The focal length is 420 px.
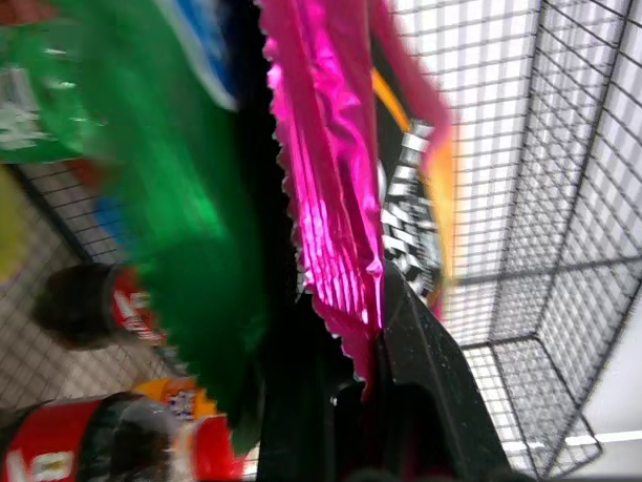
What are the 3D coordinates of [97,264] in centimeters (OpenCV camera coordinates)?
(-15.1, 1.6, 27.6)

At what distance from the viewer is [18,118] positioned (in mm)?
171

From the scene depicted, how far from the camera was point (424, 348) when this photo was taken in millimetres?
65

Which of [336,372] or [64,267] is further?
[64,267]

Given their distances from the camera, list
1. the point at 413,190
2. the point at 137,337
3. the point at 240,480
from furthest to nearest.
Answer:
the point at 137,337
the point at 413,190
the point at 240,480

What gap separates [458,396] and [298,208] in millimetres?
37

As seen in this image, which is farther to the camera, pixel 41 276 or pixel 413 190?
pixel 41 276

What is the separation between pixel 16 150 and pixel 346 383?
0.644 ft

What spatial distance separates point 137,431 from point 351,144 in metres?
0.161

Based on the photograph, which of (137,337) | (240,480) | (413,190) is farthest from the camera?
(137,337)

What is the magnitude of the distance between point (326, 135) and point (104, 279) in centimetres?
24.4

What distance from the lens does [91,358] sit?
12.53 inches

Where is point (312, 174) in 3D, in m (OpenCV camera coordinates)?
(-0.001, -0.010, 0.063)

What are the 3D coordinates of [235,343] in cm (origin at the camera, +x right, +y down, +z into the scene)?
(-1.4, 1.6, 6.6)

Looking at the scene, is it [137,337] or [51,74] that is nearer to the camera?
[51,74]

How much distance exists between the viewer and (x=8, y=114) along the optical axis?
17.0 centimetres

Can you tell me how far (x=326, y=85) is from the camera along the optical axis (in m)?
0.065

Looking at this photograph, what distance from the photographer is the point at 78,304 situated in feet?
0.853

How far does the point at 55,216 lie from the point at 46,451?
0.629 feet

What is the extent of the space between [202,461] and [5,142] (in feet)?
0.526

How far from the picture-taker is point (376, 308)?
0.067 m

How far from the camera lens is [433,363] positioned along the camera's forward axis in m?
0.063

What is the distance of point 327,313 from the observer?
0.063 metres
